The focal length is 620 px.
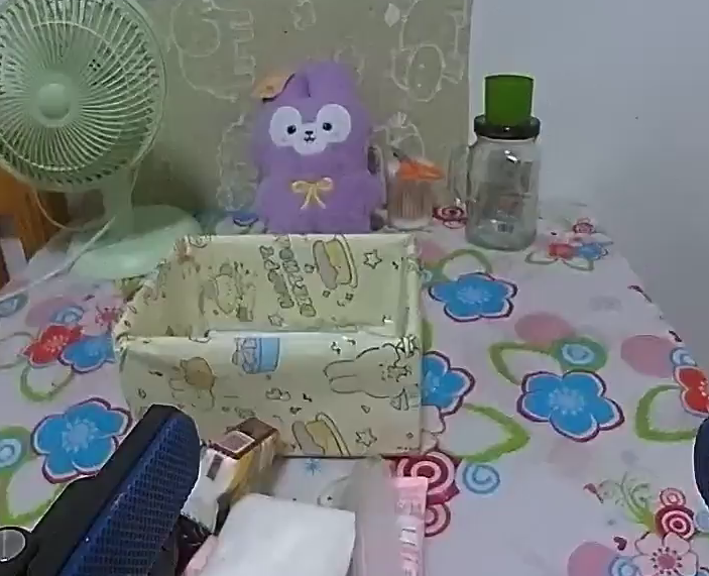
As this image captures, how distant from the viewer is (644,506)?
0.351 meters

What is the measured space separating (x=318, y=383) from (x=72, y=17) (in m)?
0.414

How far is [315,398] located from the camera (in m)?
0.387

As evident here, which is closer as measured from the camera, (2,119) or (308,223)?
(2,119)

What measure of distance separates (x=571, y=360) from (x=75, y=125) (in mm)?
504

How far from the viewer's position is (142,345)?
37.4 centimetres

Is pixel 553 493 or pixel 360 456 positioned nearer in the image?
pixel 553 493

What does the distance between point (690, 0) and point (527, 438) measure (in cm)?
61.0

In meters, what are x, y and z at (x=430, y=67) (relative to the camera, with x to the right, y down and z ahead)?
(0.089, -0.270, 0.724)

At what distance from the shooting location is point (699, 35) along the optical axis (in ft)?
2.205

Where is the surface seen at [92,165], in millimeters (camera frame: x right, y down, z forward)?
(-270, -117, 585)

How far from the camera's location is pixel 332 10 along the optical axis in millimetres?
696

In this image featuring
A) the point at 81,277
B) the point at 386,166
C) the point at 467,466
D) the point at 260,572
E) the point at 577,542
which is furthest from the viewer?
the point at 386,166

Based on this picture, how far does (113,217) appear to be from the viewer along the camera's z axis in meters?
0.691

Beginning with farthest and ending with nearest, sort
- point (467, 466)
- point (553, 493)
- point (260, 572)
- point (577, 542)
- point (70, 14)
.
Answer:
point (70, 14), point (467, 466), point (553, 493), point (577, 542), point (260, 572)

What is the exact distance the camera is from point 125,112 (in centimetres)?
56.0

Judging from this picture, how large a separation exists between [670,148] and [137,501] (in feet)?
2.743

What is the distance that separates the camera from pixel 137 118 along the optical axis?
0.570 metres

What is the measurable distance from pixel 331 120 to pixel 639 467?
19.14 inches

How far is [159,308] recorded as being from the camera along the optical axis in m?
0.448

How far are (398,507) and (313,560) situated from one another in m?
0.075

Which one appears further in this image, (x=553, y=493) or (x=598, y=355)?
(x=598, y=355)

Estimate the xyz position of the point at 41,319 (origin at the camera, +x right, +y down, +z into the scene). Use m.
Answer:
(-0.330, 0.038, 0.595)
